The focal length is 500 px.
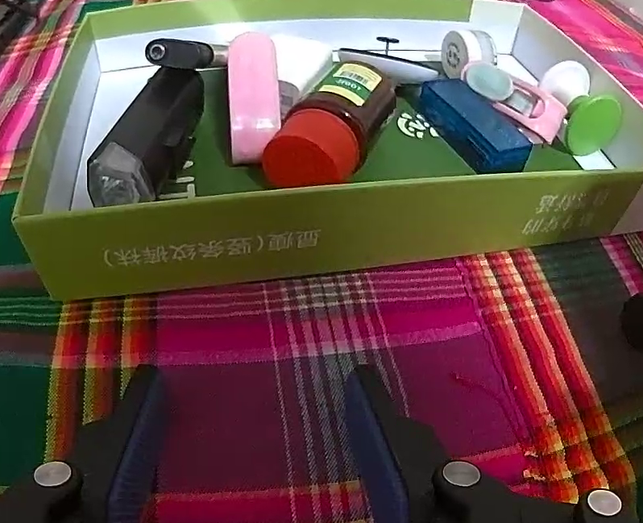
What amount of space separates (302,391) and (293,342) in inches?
0.59

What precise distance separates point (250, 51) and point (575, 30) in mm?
297

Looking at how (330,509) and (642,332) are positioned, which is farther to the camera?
(642,332)

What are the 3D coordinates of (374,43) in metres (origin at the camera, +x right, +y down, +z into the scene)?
(0.030, -0.113, 0.242)

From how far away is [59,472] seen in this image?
7.0 cm

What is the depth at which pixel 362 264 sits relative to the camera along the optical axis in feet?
0.490

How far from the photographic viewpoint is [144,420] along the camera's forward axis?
0.303 ft

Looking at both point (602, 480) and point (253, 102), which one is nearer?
point (602, 480)

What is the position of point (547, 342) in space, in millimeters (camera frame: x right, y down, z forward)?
(71, 25, 142)

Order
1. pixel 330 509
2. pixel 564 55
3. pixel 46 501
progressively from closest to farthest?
pixel 46 501, pixel 330 509, pixel 564 55

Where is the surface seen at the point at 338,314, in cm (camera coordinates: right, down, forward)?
(0.5, 1.5, 14.2)

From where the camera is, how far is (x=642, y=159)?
0.185m

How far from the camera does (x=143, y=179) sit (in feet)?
0.450

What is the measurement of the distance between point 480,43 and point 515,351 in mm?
151

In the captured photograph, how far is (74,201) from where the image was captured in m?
0.158

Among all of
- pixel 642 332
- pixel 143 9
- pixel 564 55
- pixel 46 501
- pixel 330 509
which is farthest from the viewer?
pixel 564 55

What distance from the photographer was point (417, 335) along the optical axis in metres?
0.140

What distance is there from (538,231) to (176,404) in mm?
125

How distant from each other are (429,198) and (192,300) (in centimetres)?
7.3

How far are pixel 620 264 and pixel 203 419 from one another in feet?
0.515

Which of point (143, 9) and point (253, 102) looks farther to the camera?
point (143, 9)

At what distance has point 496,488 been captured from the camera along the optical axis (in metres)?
0.074

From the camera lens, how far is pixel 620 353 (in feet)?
0.465
